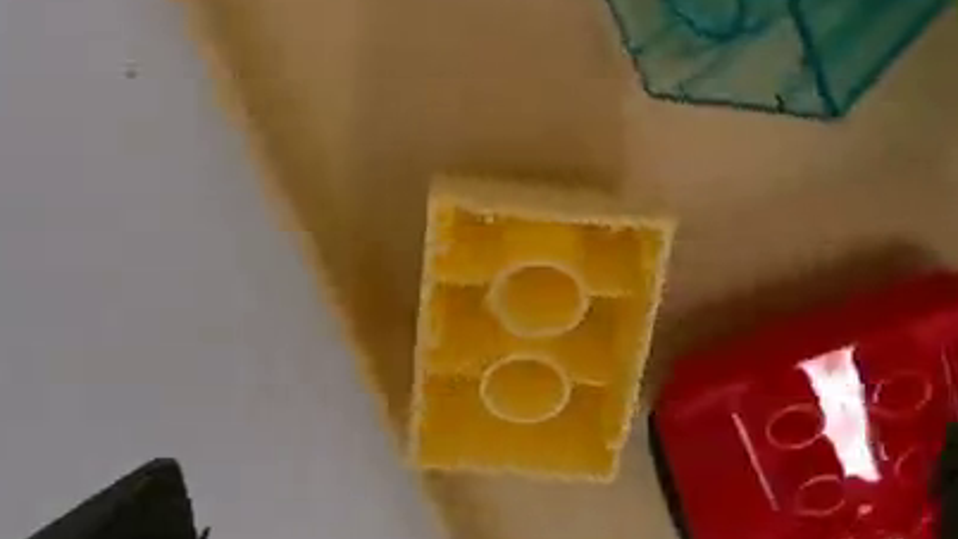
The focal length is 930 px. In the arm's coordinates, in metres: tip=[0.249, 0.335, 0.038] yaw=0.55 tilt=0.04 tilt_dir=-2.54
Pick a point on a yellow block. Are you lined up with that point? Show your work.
Yellow block: at (544, 280)
Going straight down, the gripper lands at: (577, 287)
Error right in the picture ≈ -0.004 m
Error up in the picture ≈ -0.001 m
Picture right, in the arm's axes = (cos(yaw), sin(yaw)) = (cos(0.55), sin(0.55)) = (0.853, 0.523)
Picture up, in the arm's axes = (-sin(yaw), cos(yaw)) = (-0.523, 0.853)
Move = error right × picture right + error up × picture up = -0.004 × (0.853, 0.523) + (-0.001) × (-0.523, 0.853) = (-0.003, -0.003) m
Goal = tip + move = (0.249, 0.335) + (-0.003, -0.003) = (0.246, 0.332) m
Distance to move = √((-0.003)² + (-0.003)²) = 0.004 m
Lined up (within 0.02 m)? 0.004 < 0.02, so yes
